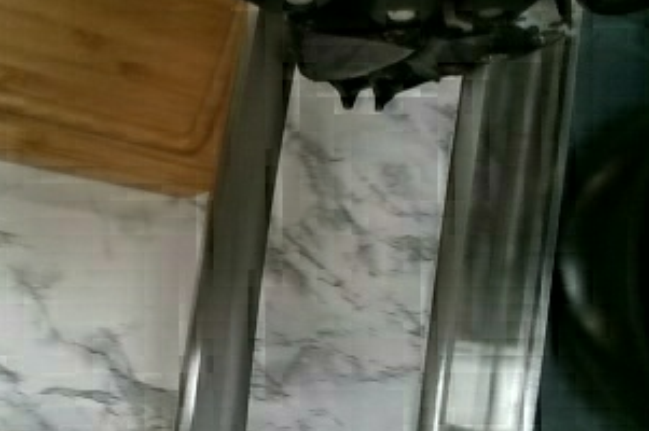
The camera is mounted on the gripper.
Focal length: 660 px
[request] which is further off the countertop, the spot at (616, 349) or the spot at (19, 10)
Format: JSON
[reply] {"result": "spot at (616, 349)"}
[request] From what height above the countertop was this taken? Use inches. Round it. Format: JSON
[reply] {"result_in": 11}
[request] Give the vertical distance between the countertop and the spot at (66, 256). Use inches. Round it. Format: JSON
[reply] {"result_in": 0}
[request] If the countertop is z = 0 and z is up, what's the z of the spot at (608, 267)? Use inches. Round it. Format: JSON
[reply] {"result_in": 3}
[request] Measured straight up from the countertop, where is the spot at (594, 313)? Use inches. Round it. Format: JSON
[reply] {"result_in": 3}
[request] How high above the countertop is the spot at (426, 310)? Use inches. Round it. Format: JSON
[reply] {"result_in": 0}
